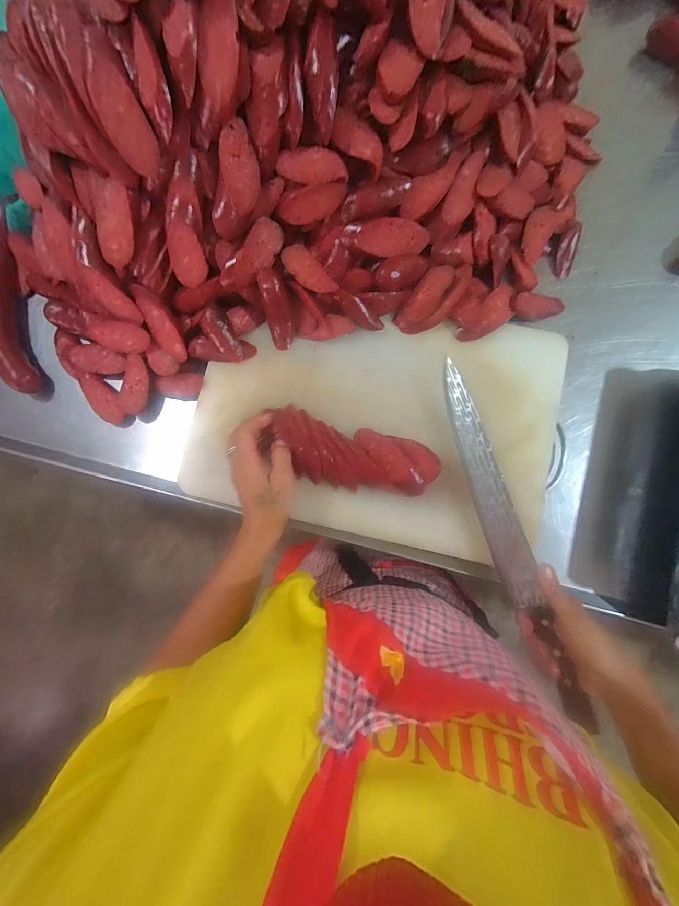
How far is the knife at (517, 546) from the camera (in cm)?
37.7
